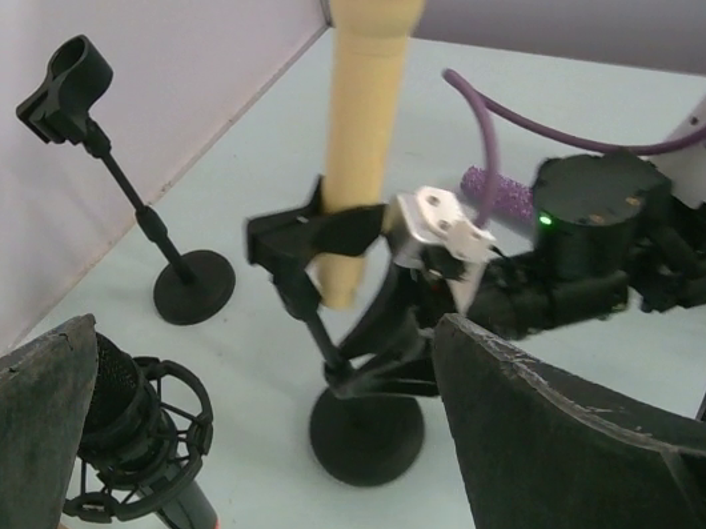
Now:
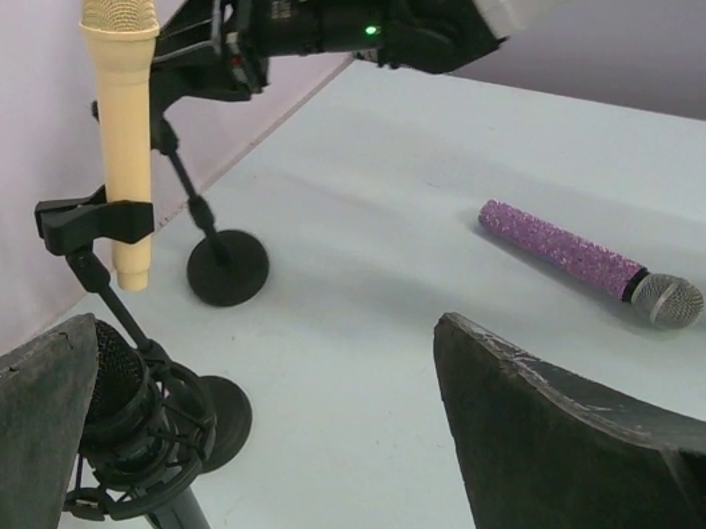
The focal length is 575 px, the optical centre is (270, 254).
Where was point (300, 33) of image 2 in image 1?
moved
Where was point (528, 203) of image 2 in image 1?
[508, 167]
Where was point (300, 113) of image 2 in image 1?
[277, 87]
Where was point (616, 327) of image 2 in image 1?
hidden
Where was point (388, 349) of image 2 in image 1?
hidden
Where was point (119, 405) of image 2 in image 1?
[117, 412]
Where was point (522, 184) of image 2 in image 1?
[502, 148]
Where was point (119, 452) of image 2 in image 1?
[120, 455]
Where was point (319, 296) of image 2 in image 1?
hidden
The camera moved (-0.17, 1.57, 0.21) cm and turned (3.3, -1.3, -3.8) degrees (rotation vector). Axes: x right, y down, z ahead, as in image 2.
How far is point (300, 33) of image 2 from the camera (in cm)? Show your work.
In image 1: it moved, so can't triangulate
Depth by eye ≈ 46.4 cm
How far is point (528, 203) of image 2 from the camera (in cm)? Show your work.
In image 1: (508, 167)
Lens distortion: small
With the camera's turn undone = (508, 167) rotated by (-3.3, 1.3, 3.8) degrees = (526, 216)
Parallax in y = 216 - 203 = 13 px
Pixels from centre = 216 - 254 = -38 px
Depth = (focal length × move down - pixels from centre × move ahead) / parallax = (575 × 1.57 - (-38) × 0.21) / 13 = (902.75 - (-7.98)) / 13 = 910.73 / 13 = 70.1 cm
